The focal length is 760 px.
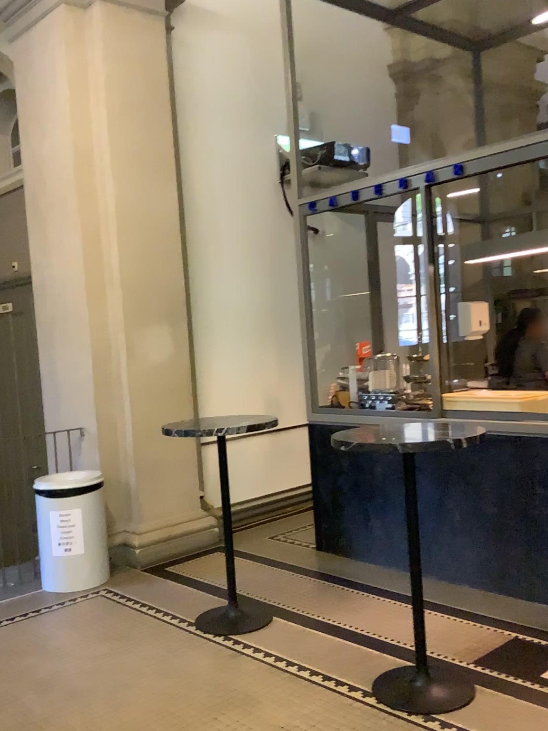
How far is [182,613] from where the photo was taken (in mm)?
4295

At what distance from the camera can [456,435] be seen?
14.8 ft

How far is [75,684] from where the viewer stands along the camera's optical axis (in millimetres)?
3487

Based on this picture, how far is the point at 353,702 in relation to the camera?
314 cm

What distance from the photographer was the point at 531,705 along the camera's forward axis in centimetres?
304

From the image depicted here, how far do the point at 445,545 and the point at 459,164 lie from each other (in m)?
2.26

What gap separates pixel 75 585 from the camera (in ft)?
15.5

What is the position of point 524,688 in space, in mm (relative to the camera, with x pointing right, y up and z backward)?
(1050, -1353, -3186)

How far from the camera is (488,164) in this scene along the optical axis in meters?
4.21

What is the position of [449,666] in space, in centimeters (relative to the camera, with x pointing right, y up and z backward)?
(79, -135, -341)

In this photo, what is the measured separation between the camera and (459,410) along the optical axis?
4.53 m

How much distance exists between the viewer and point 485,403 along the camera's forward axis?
14.8ft

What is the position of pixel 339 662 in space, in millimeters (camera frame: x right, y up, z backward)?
(304, -1389, -3535)
